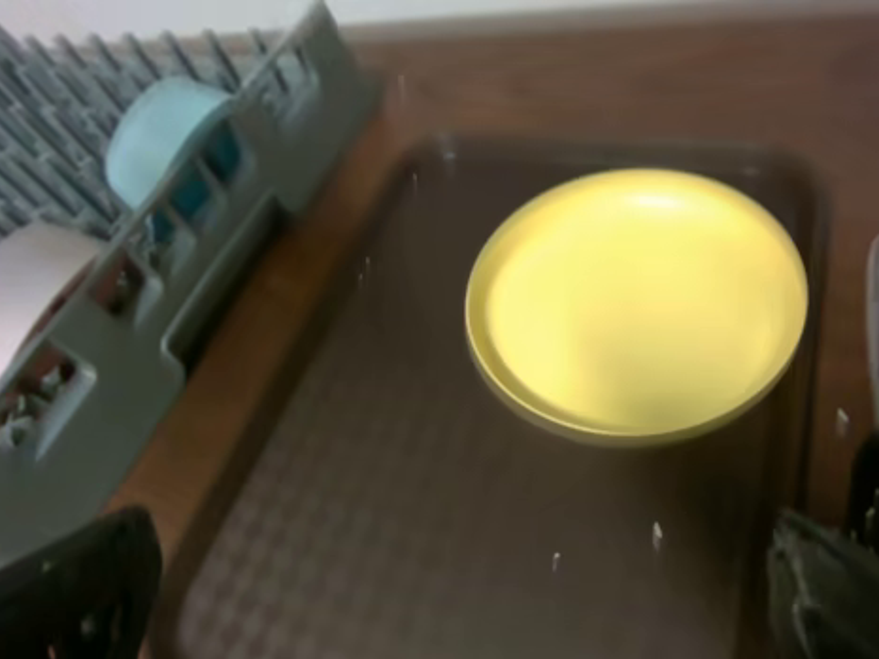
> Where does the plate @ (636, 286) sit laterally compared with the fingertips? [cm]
Right by 10.7 cm
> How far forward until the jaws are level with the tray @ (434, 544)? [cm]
Around 16.9 cm
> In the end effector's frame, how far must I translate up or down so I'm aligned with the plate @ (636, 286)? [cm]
Down by 5.2 cm
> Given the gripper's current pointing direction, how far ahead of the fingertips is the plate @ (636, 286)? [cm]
Around 27.3 cm
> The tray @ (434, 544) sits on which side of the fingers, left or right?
Left
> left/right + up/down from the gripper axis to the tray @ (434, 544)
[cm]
Left by 1.0 cm and down by 15.5 cm
